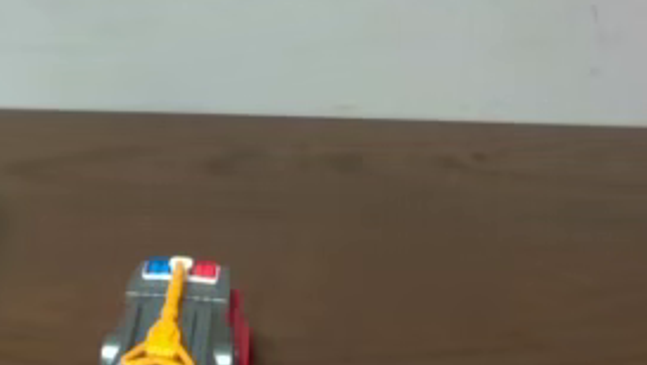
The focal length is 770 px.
What distance is the spot at pixel (x=645, y=105) from the camera at? A rough figure will do.
The camera is separated from the spot at pixel (x=645, y=105) by 66 cm.
Report the depth value at the spot at pixel (x=169, y=285). A rough figure will do.
Seen from the camera, the spot at pixel (x=169, y=285) lies at a depth of 29 cm.
Which is nearer to us in this shot, the spot at pixel (x=598, y=328) or the spot at pixel (x=231, y=103)?
In the depth comparison of the spot at pixel (x=598, y=328) and the spot at pixel (x=231, y=103), the closer one is the spot at pixel (x=598, y=328).
Please report the distance between the lens and the spot at pixel (x=567, y=157). A rough figure will do.
The distance between the camera and the spot at pixel (x=567, y=157) comes out to 60 cm.
I'd like the distance from the camera to the spot at pixel (x=579, y=48). A rough figure will do.
In this image, the depth of the spot at pixel (x=579, y=48) is roughly 63 cm.
Where along the depth axis is the spot at pixel (x=150, y=84), counting from the camera? A rough figure will do.
Along the camera's viewing axis, the spot at pixel (x=150, y=84) is 60 cm out.
Length of the straight line joining the spot at pixel (x=598, y=328) and the spot at pixel (x=169, y=285)? A rough figure will do.
The estimated distance from the spot at pixel (x=169, y=285) to the spot at pixel (x=598, y=328) is 24 cm.
